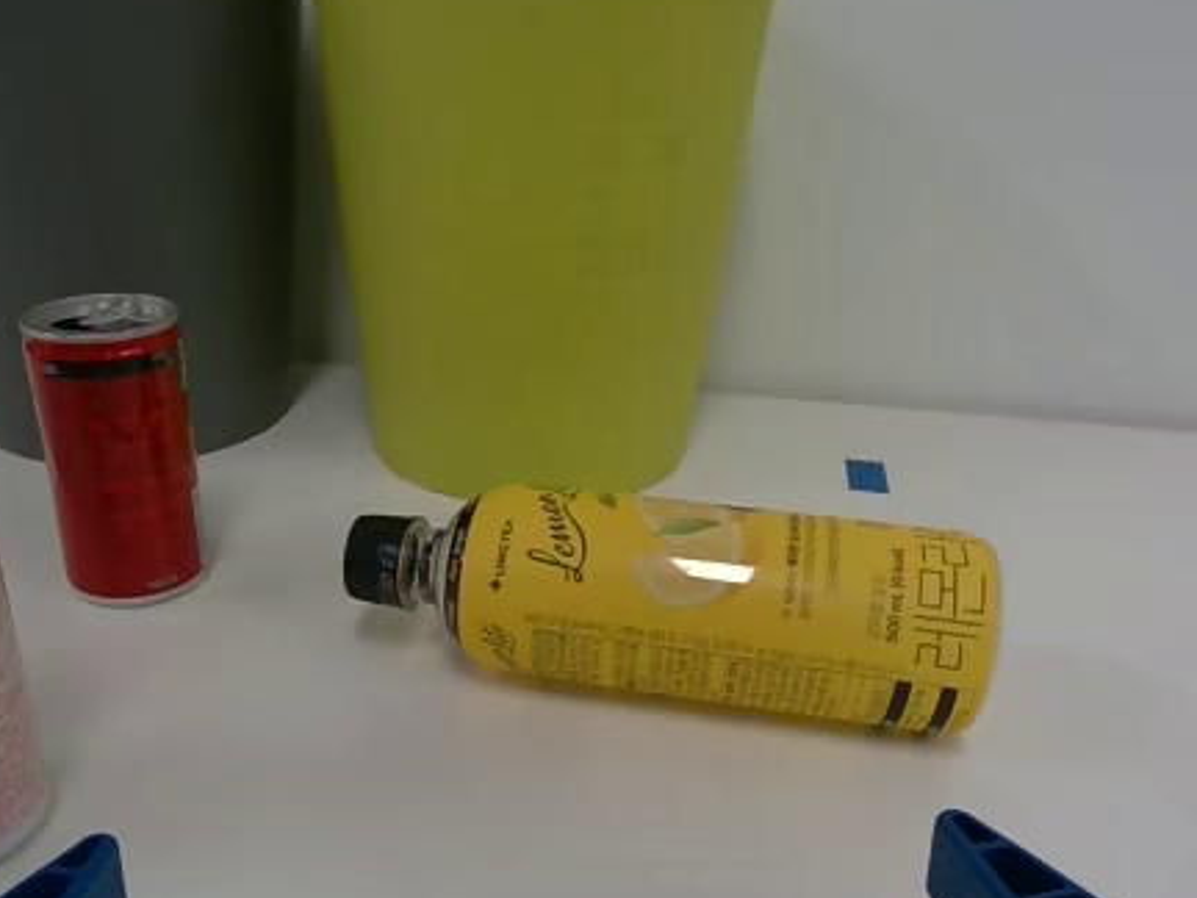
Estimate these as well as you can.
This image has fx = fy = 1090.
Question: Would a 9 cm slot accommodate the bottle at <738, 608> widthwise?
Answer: yes

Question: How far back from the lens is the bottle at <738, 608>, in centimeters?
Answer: Around 32.4 cm.

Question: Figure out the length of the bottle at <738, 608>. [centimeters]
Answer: Probably 20.4 cm.

